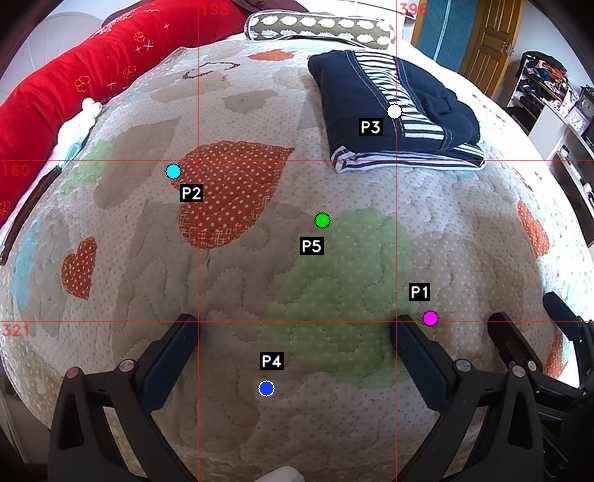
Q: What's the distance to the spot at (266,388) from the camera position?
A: approximately 9.1 centimetres
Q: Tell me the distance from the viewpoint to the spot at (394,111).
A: approximately 12.1 centimetres
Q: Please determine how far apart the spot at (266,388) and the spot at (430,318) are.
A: approximately 9.0 centimetres
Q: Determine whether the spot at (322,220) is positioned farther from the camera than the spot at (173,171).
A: no
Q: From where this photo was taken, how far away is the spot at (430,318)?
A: approximately 10.3 centimetres
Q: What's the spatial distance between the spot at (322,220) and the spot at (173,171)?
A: approximately 11.8 centimetres
